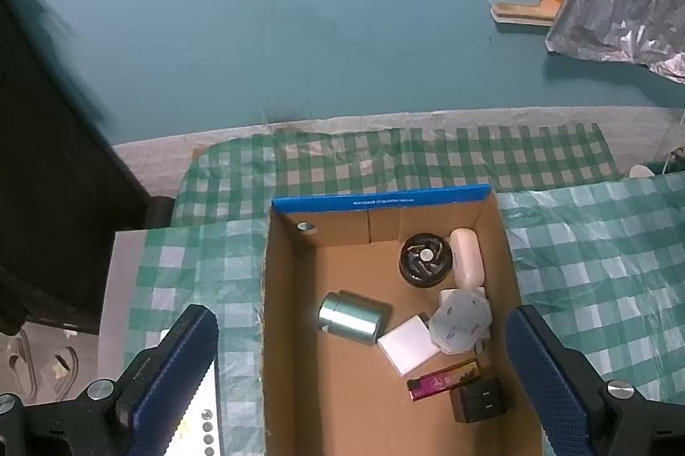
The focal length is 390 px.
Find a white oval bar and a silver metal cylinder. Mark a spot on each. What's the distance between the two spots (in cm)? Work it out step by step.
White oval bar: at (468, 258), depth: about 42.2 cm
Silver metal cylinder: at (352, 318), depth: about 38.7 cm
Difference across the image: about 14.1 cm
Depth difference = 42.2 - 38.7 = 3.5 cm
Straight-line distance = sqrt(difference across the image^2 + depth difference^2) = sqrt(14.1^2 + 3.5^2) = 14.5 cm
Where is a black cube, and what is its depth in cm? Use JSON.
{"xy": [478, 401], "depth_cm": 31.3}
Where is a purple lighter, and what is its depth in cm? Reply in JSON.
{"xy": [443, 380], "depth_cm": 37.6}
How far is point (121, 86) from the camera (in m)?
0.798
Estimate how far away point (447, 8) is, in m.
0.699
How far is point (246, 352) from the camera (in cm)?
41.1
